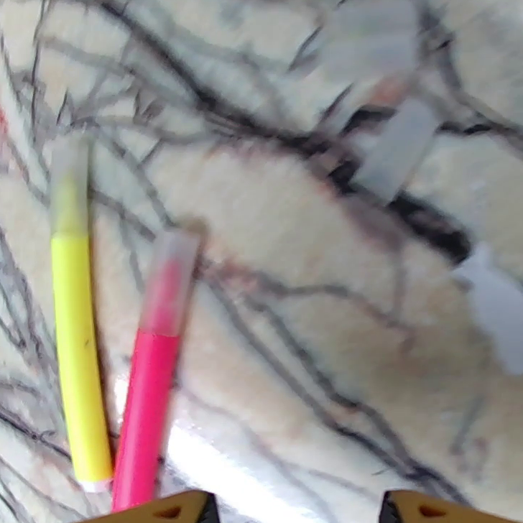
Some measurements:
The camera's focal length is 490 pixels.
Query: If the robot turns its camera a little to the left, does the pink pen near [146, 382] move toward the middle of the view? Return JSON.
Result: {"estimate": "yes"}
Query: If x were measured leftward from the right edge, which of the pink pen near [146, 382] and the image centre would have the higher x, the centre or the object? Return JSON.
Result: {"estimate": "the object"}
